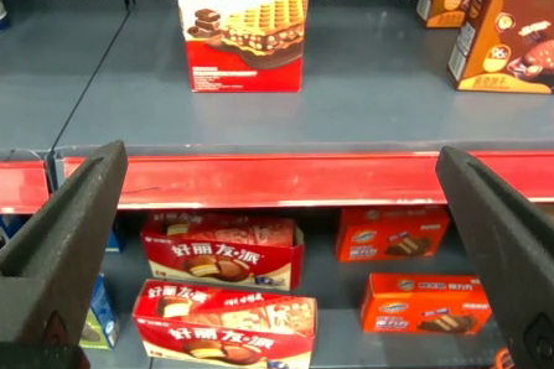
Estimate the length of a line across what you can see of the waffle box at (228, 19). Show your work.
Real span ~ 10.8 cm
Endpoints: (181, 19), (305, 19)
Span in pixels = 305 - 181 = 124 px
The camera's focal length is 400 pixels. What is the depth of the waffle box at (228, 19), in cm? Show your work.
Depth = focal length * real span / span in pixels = 400 * 10.8 / 124 = 34.8 cm
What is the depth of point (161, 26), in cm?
50.6
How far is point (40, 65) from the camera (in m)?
0.435
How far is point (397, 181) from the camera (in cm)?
32.8
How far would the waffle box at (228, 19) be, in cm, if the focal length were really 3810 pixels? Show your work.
Depth = focal length * real span / span in pixels = 3810 * 10.8 / 124 = 331.8 cm
